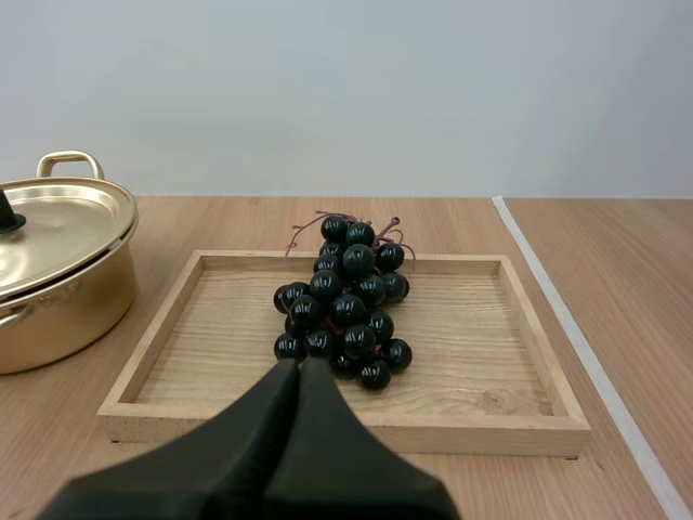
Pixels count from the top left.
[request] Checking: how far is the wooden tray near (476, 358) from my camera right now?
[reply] Along the camera's viewing axis, the wooden tray near (476, 358) is 273 millimeters out.
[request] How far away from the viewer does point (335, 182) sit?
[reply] From where the picture was taken, point (335, 182) is about 469 millimeters away.
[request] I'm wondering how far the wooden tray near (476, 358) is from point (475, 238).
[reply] Straight-line distance, point (475, 238) to the wooden tray near (476, 358): 162 millimeters.
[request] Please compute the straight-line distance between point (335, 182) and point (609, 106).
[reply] Going straight from point (335, 182) to point (609, 106) covers 287 millimeters.
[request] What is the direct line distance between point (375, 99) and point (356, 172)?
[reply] The segment joining point (375, 99) and point (356, 172) has a length of 81 millimeters.
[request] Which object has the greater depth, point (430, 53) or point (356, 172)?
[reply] When point (430, 53) and point (356, 172) are compared by camera distance, the farther is point (356, 172).
